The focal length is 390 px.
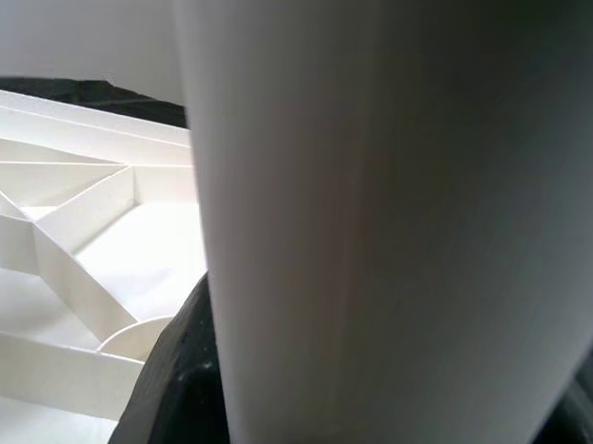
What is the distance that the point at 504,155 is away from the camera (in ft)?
0.148

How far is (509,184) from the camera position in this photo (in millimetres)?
46

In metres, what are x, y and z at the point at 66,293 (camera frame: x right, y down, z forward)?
(-0.134, 0.041, 0.225)

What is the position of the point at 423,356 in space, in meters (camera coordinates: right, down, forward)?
(0.019, 0.020, 0.058)

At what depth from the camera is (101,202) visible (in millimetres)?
292

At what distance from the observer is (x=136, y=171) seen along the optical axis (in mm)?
336

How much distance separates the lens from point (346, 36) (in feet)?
0.146

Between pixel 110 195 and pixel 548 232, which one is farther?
pixel 110 195

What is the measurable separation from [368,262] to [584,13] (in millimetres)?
36

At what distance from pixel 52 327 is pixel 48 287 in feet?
0.125

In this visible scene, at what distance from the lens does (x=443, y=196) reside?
47 mm

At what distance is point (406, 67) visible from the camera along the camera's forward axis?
44mm

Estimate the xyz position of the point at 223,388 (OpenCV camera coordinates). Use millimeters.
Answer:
(-13, 29, 68)

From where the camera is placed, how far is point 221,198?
61 mm

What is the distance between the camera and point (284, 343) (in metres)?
0.062

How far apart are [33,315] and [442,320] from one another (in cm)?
23.1

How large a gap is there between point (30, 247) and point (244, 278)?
237mm

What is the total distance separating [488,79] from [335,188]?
0.070 feet

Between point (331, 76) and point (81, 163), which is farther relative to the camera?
point (81, 163)

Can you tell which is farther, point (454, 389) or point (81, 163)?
point (81, 163)

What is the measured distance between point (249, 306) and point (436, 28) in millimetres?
47
